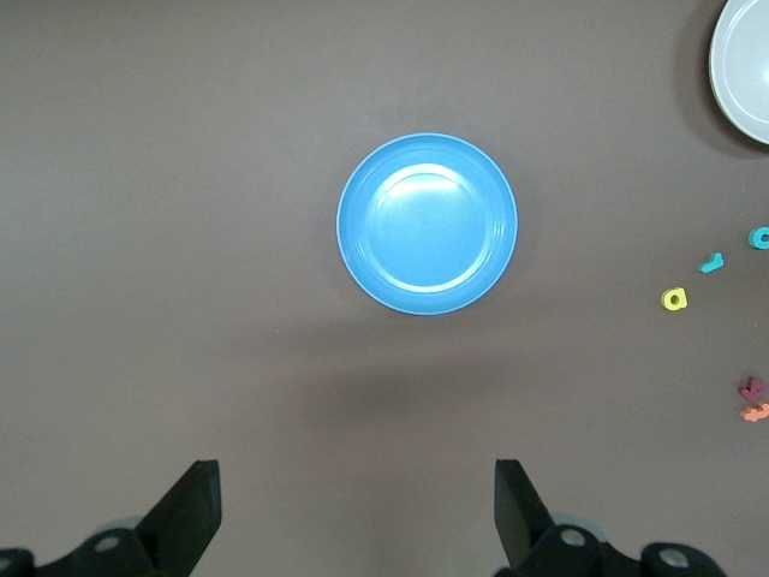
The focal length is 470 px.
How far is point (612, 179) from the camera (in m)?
0.52
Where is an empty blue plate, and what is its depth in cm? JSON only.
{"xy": [428, 224], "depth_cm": 52.9}
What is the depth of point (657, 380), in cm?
55.9
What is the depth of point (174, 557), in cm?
11.9
